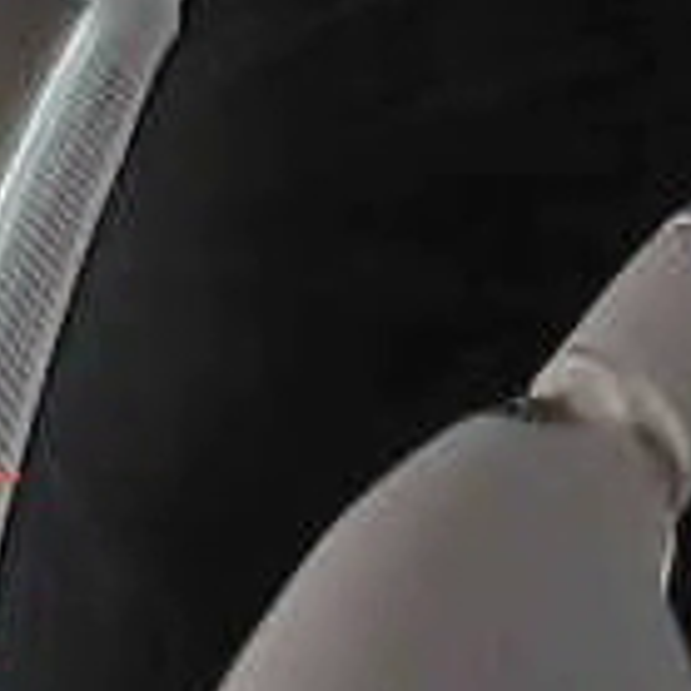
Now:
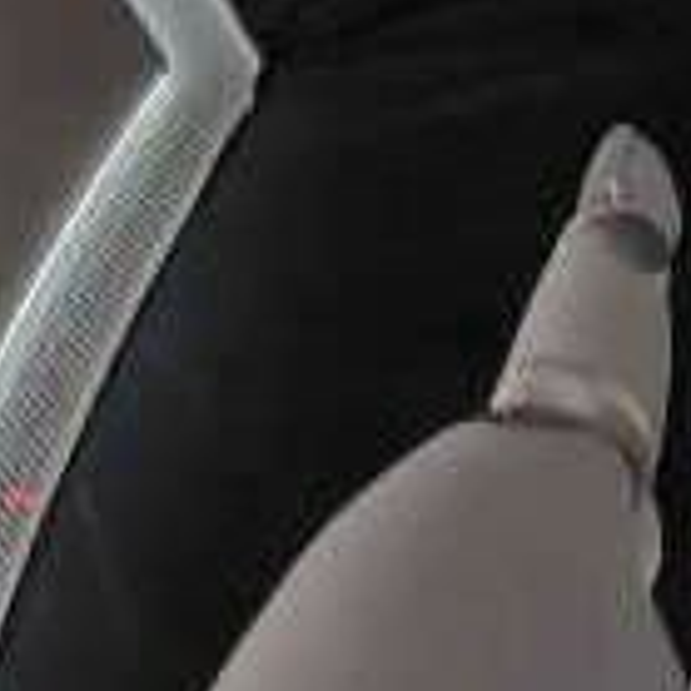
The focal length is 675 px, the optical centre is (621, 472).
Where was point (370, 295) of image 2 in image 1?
[315, 195]
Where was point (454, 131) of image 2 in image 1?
[387, 15]
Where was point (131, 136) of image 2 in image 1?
[59, 88]
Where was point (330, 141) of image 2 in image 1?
[262, 50]
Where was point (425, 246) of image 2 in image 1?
[367, 134]
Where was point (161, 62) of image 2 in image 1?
[80, 4]
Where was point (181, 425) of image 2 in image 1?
[139, 366]
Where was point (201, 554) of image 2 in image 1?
[172, 491]
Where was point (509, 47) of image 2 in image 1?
out of view
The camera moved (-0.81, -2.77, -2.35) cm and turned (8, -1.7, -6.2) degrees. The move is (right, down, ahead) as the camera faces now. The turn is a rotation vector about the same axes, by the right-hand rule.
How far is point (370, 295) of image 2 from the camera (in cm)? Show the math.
Match in image 1: (315, 195)
Lens distortion: too large to triangulate
Depth by eye ≈ 106.0 cm
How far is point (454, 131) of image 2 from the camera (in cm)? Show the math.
Match in image 1: (387, 15)
Lens distortion: too large to triangulate
Depth by eye ≈ 114.9 cm
